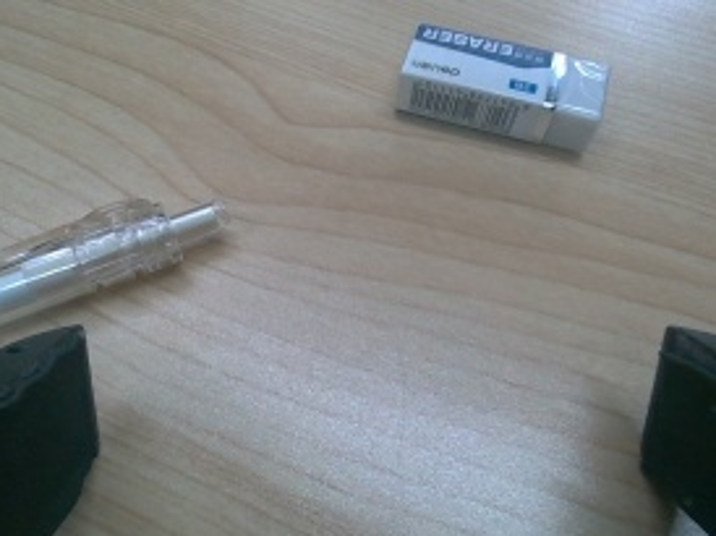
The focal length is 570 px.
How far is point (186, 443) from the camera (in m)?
0.098
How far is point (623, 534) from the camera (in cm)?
9.2
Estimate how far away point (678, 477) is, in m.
0.079
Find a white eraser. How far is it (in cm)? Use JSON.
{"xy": [505, 84], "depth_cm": 12.0}
